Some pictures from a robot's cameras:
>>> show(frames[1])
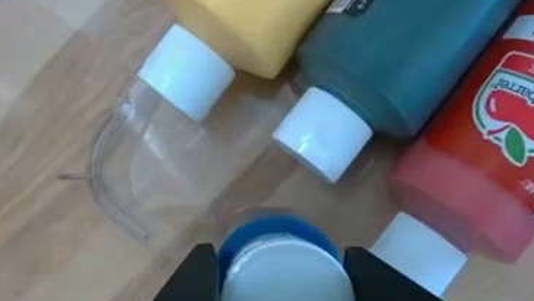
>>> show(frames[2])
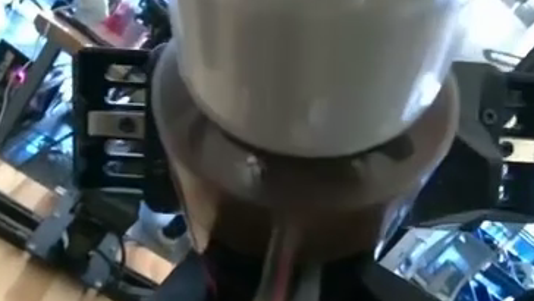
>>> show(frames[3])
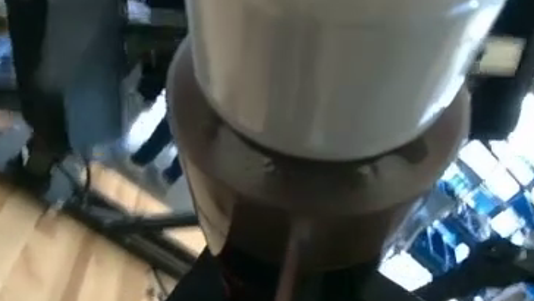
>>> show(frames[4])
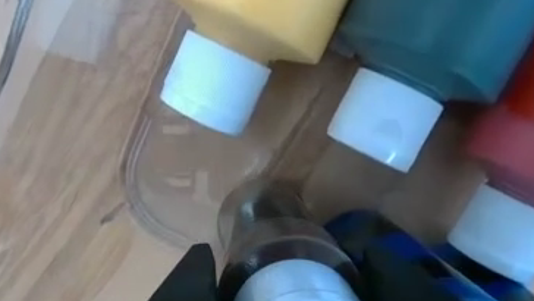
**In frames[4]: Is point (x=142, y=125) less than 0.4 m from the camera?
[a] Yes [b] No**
a

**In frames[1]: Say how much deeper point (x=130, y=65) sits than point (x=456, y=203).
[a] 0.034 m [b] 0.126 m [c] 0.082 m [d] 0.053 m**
d

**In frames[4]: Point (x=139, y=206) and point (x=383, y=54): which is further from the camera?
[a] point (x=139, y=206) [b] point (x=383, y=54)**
a

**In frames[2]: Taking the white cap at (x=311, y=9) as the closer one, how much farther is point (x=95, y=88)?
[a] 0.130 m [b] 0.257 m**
a

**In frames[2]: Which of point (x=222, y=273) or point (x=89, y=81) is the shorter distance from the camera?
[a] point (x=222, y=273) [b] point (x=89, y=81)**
a

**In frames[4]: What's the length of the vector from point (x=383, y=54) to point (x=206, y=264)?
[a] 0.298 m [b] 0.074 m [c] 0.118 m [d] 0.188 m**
b

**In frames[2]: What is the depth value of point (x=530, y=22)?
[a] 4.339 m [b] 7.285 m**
a

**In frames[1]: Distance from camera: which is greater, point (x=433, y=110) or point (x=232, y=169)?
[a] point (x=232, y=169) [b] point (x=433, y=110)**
a

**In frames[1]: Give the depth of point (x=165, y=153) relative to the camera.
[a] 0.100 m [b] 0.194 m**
b

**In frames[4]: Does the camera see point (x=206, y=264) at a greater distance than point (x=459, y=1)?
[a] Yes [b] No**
b

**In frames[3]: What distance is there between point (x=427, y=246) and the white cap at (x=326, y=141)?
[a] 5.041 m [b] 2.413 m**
a

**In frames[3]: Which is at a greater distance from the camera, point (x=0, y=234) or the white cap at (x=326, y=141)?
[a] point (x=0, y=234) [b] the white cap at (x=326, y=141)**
a

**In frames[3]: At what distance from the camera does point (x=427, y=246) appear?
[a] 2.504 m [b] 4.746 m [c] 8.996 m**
b

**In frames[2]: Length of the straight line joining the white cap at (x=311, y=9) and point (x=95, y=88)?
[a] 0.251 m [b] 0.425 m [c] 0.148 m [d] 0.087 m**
c

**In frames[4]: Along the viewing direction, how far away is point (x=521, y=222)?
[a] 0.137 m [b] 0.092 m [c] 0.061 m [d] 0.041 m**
a

